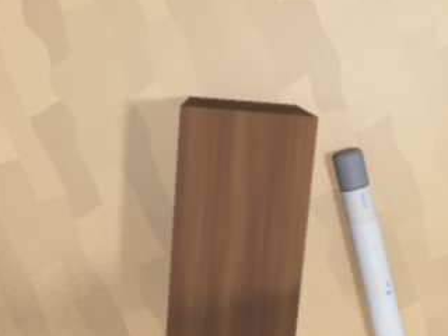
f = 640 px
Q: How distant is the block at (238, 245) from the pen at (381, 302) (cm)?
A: 7.7 cm
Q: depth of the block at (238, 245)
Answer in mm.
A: 183 mm
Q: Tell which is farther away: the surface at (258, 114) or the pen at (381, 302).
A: the pen at (381, 302)
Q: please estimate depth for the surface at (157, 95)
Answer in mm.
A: 230 mm
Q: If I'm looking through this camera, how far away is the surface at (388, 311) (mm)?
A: 232 mm
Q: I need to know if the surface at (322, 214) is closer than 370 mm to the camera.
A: yes
